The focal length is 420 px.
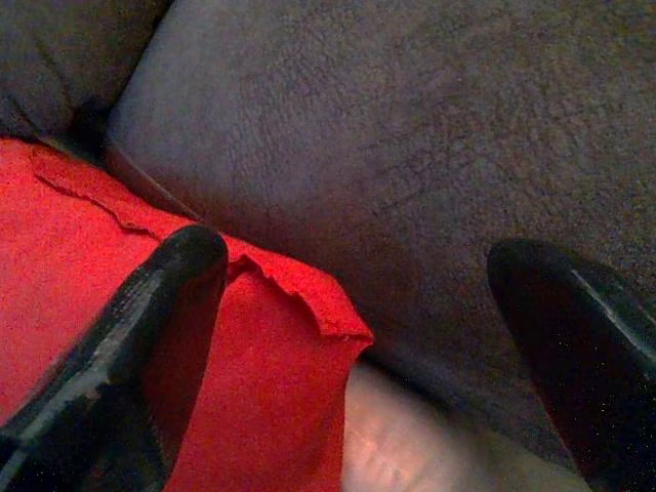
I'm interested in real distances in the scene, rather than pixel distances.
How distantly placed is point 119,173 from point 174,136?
0.055m

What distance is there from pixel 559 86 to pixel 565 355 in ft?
0.236

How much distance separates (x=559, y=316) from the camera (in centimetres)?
7.5

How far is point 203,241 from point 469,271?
7.8cm

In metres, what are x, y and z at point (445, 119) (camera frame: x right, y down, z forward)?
(0.035, -0.036, 0.124)

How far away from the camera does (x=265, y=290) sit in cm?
13.2

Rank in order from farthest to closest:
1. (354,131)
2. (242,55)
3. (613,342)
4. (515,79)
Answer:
(242,55) > (354,131) > (515,79) > (613,342)

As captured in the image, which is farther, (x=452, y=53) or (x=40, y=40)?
(x=40, y=40)

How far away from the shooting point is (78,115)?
234 mm

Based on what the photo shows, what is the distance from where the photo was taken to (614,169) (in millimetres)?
101

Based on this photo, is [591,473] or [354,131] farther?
[354,131]

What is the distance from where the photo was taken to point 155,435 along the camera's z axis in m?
0.064

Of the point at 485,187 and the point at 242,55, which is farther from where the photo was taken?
the point at 242,55

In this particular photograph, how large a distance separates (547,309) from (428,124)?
69mm

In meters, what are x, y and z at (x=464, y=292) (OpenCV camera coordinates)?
(0.042, 0.016, 0.126)

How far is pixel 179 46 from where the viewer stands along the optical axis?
8.57 inches

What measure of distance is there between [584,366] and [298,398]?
8.1 centimetres

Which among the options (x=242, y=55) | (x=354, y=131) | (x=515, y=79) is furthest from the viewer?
(x=242, y=55)

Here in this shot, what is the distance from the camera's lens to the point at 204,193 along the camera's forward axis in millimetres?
193

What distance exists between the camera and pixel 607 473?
0.218 ft

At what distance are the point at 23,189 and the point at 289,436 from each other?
18.3 centimetres

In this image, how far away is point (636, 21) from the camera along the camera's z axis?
0.338ft

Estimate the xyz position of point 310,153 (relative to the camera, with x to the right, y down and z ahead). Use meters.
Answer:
(-0.007, -0.032, 0.154)
